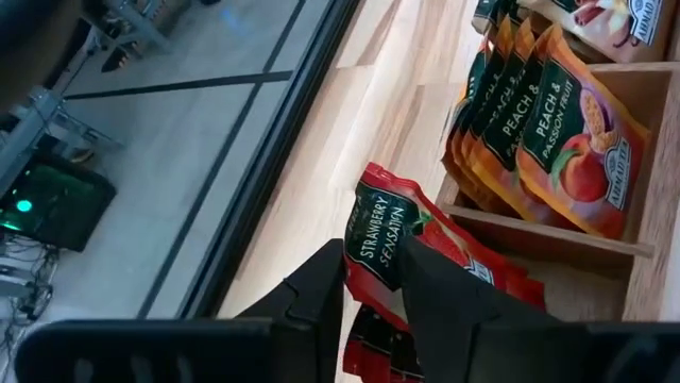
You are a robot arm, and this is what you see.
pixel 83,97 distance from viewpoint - 12ft
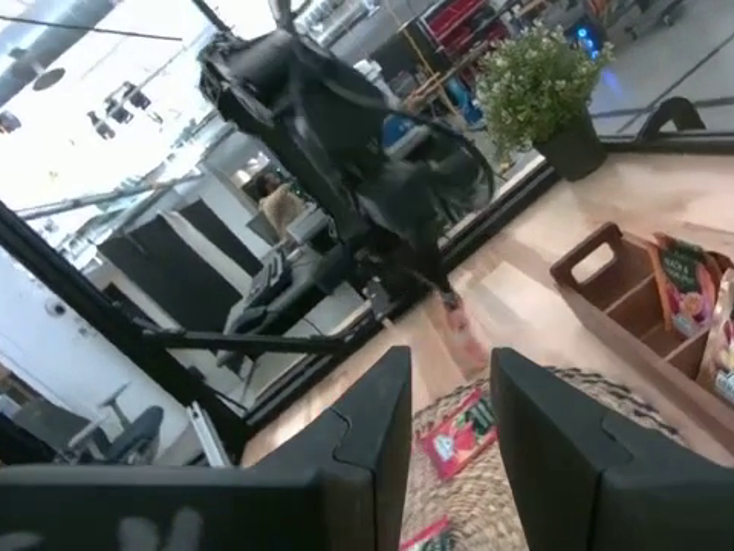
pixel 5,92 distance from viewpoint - 13ft
